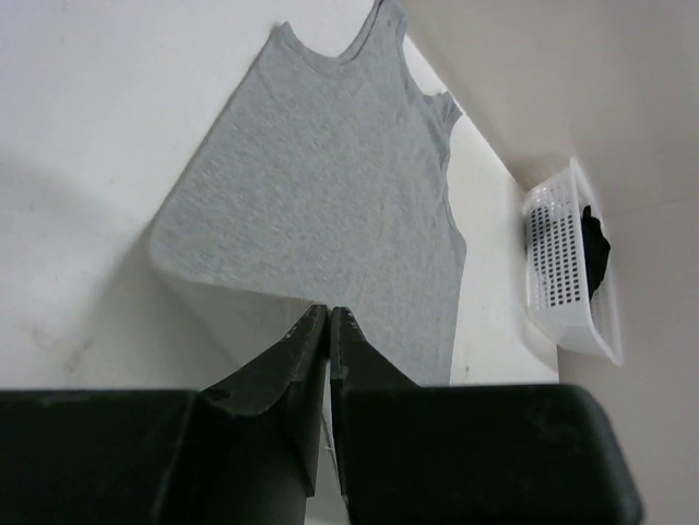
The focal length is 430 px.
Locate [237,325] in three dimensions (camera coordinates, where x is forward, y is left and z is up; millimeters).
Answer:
(303, 74, -40)

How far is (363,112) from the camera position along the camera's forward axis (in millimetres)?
475

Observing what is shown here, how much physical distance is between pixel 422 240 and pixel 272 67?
25.8 centimetres

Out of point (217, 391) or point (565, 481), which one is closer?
point (565, 481)

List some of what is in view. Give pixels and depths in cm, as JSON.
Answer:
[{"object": "black garment", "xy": [595, 246], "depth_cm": 84.1}]

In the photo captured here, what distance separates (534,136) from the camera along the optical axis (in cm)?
76.9

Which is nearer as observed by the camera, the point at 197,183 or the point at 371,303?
the point at 197,183

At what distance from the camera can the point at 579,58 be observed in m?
0.620

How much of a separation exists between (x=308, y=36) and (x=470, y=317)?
1.297 ft

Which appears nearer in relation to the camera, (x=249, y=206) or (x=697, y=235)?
(x=249, y=206)

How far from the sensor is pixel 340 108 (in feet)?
1.462

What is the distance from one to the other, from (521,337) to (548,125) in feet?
1.225

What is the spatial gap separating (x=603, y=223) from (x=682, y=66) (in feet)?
1.293

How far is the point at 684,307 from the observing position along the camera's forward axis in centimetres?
78.0

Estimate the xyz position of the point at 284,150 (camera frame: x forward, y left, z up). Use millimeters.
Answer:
(372, 50, 103)

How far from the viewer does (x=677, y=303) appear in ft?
2.590

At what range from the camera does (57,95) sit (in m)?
0.243

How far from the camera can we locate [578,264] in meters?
0.695
